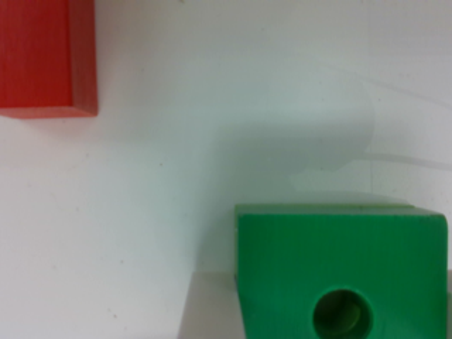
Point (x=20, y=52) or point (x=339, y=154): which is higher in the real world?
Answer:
point (x=20, y=52)
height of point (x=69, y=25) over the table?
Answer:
~1.1 inches
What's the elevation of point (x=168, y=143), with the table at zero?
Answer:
~0.0 inches
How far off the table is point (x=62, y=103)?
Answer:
~1.1 inches
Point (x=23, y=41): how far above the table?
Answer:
~1.1 inches
